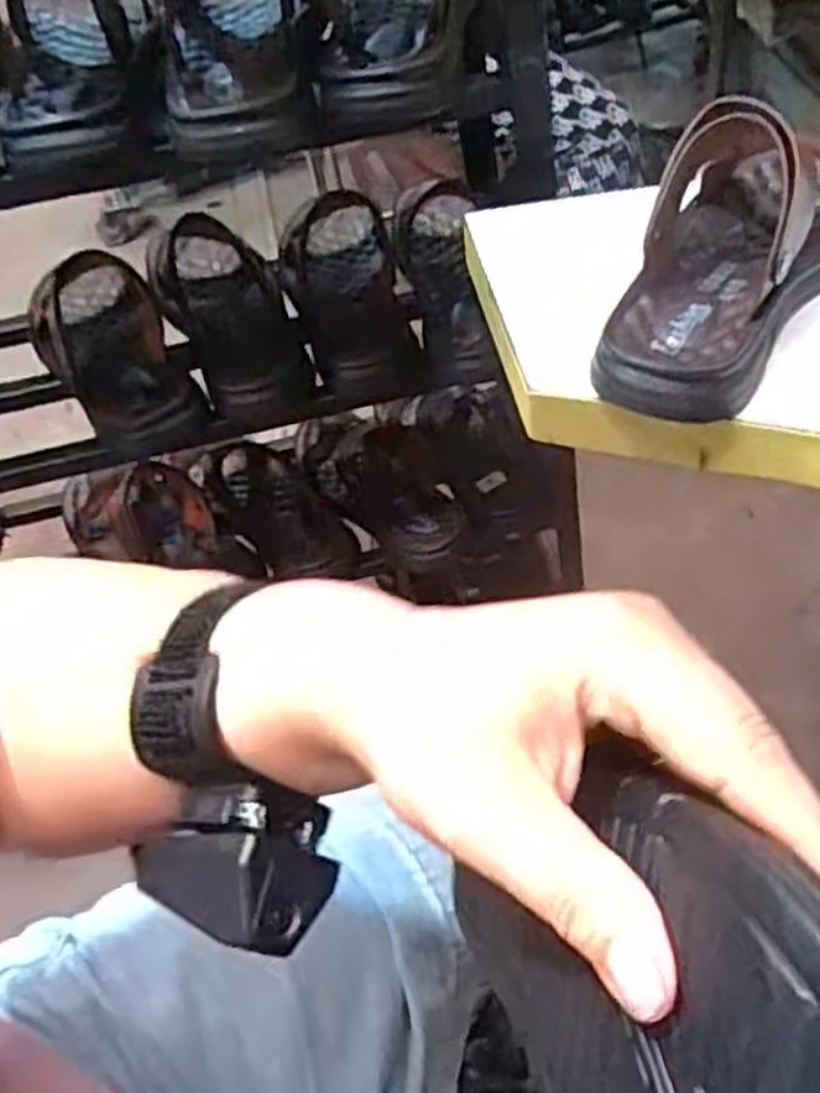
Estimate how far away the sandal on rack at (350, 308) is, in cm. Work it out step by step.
Edges: (327, 191), (382, 399)
Physical size ~ 19.1 cm
Apparent size = sqrt((382 - 327)**2 + (399 - 191)**2) = 215 px
Focal length ~ 900 px
Depth = focal length * physical size / apparent size = 900 * 19.1 / 215 = 80.0 cm
